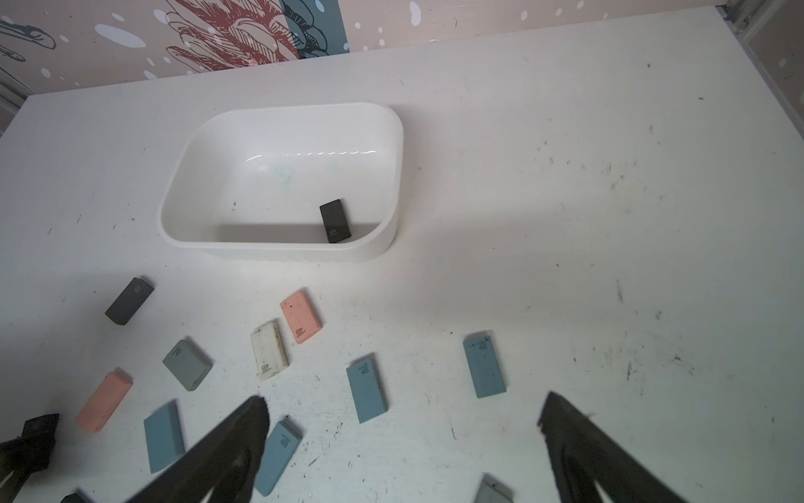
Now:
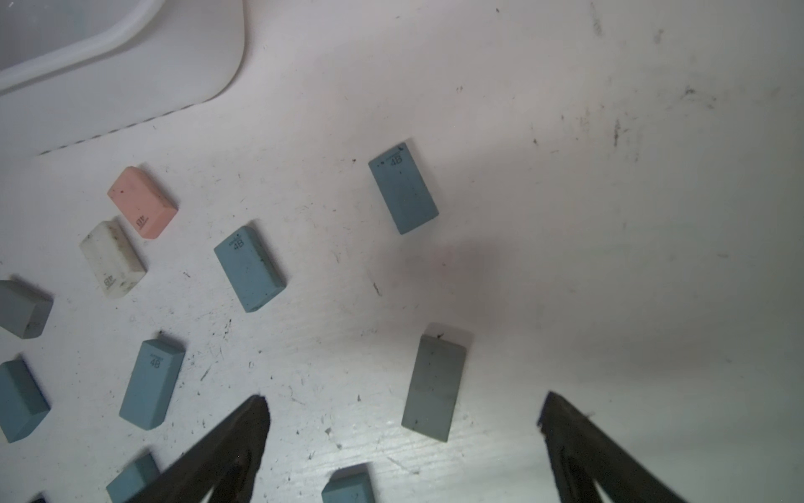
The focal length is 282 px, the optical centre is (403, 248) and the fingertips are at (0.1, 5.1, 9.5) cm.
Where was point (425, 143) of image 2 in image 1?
[501, 337]
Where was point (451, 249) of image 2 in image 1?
[510, 419]
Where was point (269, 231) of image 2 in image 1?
[383, 364]
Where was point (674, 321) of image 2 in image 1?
out of view
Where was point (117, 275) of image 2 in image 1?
[273, 365]
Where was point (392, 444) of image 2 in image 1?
out of view
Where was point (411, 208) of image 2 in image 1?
[488, 383]
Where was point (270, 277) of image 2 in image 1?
[382, 402]
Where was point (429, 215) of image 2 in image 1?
[499, 390]
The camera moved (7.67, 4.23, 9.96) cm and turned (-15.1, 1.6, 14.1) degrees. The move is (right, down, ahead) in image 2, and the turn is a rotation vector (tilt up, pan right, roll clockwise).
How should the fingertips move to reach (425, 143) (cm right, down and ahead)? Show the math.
In image 1: (501, 337)
Lens distortion: small, but non-square pixels can throw off triangulation
Depth by eye: about 17.1 cm
Right of the camera: about 1.3 cm
Down from the camera: about -5.9 cm
Offset = (right, down, depth) - fingertips = (1.3, -5.9, 17.1) - (0.1, 5.1, 9.5) = (1.2, -11.0, 7.6) cm
Between the fingers? no
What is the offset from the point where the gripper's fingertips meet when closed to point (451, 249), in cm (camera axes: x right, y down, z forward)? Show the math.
In image 1: (510, 419)
Lens distortion: small
Without the rotation = (510, 419) rotated by (15.1, -1.6, -14.1) degrees = (517, 303)
Shift in x = 517 - 451 = 66 px
Pixels from centre = 517 - 403 = 114 px
Depth = (focal length * move right - pixels from centre * move ahead) / shift = (282 * 7.67 - 114 * 9.96) / 66 = (2162.94 - 1135.44) / 66 = 1027.5 / 66 = 15.6 cm
Right of the camera = (x - centre x) * depth / focal length = (451 - 403) * 15.6 / 282 = 2.7 cm
Down from the camera = (y - centre y) * depth / focal length = (249 - 248) * 15.6 / 282 = 0.1 cm
Offset = (right, down, depth) - fingertips = (2.7, 0.1, 15.6) - (0.1, 5.1, 9.5) = (2.6, -5.0, 6.1) cm
Between the fingers? no
